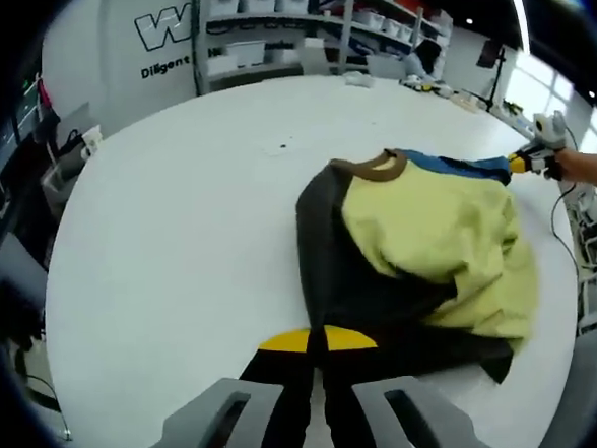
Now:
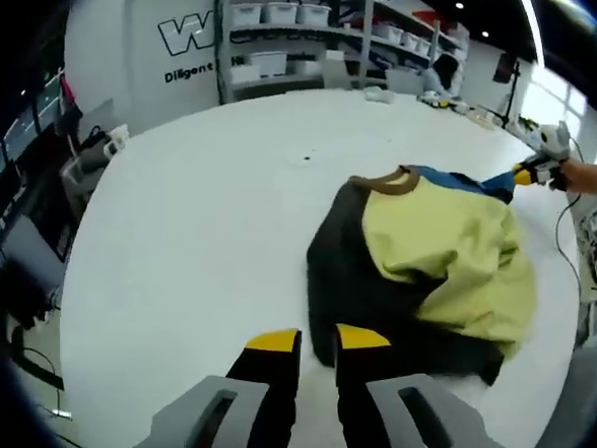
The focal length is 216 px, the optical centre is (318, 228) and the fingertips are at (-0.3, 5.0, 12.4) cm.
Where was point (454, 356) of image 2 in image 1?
[463, 354]
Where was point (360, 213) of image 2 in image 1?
[341, 201]
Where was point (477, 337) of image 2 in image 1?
[487, 336]
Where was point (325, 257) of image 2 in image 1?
[309, 251]
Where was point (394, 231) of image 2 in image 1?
[382, 219]
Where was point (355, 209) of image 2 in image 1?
[338, 196]
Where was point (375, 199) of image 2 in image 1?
[357, 185]
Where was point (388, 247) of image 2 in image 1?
[379, 239]
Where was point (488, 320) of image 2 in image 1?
[497, 318]
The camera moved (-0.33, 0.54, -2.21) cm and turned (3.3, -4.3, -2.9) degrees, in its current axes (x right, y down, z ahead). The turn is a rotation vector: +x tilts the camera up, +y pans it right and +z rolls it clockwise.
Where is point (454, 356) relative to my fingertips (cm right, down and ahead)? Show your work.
Match in image 1: (463, 354)
Lens distortion: too large to triangulate
Estimated depth ≈ 13.2 cm
Right of the camera ≈ 11.6 cm
Down from the camera ≈ 10.9 cm
Offset = (right, down, depth) - fingertips = (11.6, 10.9, 13.2) - (-0.3, 5.0, 12.4) = (11.9, 5.9, 0.8) cm
Would closing now pinch that exact spot? no
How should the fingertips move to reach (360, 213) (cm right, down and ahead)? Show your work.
Match in image 1: (341, 201)
Lens distortion: small
Corrected for the turn = (341, 201) rotated by (-3.3, 4.3, 2.9) degrees = (358, 215)
Disparity in x = 358 - 360 = -2 px, too small to triangulate
Estimated depth ≈ 25.3 cm
Right of the camera = (x - centre x) × depth / focal length = (360 - 318) × 25.3 / 216 = 4.9 cm
Down from the camera = (y - centre y) × depth / focal length = (213 - 228) × 25.3 / 216 = -1.8 cm
Offset = (right, down, depth) - fingertips = (4.9, -1.8, 25.3) - (-0.3, 5.0, 12.4) = (5.2, -6.8, 12.9) cm
Would closing now pinch that exact spot? no
